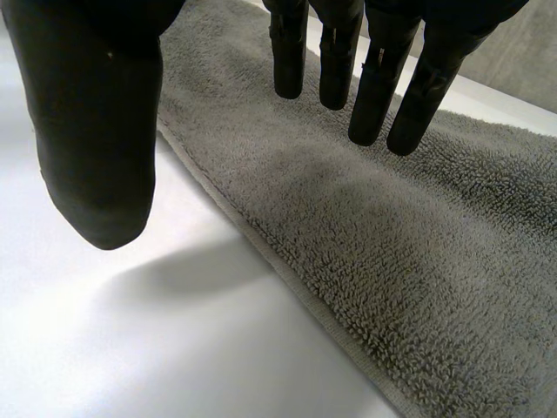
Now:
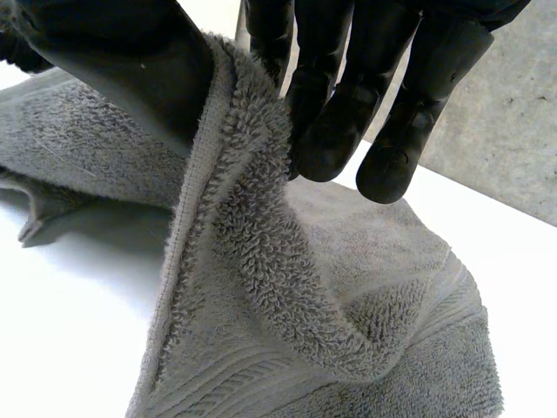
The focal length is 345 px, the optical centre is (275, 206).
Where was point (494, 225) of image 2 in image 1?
out of view
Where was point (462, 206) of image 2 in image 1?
[543, 126]
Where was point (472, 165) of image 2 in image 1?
[556, 84]
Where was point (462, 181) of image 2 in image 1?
[541, 103]
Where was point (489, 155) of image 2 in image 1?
out of view
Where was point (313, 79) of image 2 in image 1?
moved
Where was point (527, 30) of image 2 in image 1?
out of view
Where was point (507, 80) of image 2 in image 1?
out of view
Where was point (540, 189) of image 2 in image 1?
out of view
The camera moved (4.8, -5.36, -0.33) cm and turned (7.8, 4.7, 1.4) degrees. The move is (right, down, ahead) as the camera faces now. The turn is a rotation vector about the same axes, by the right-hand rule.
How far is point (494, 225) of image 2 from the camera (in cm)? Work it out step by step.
In image 1: out of view, so can't triangulate
Estimated depth ≈ 48.9 cm
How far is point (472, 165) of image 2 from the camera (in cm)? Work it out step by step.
In image 1: (556, 84)
Lens distortion: small
Corrected for the turn = (556, 84) rotated by (-7.8, -4.7, -1.4) degrees = (501, 134)
Shift in y = 134 − 165 = -31 px
Pixels from centre = 134 − 206 = -72 px
Depth = (focal length × move down − pixels from centre × move ahead) / shift = (345 × (-5.36) − (-72) × (-0.33)) / (-31) = (-1849.2 − 23.76) / (-31) = -1872.96 / (-31) = 60.4 cm
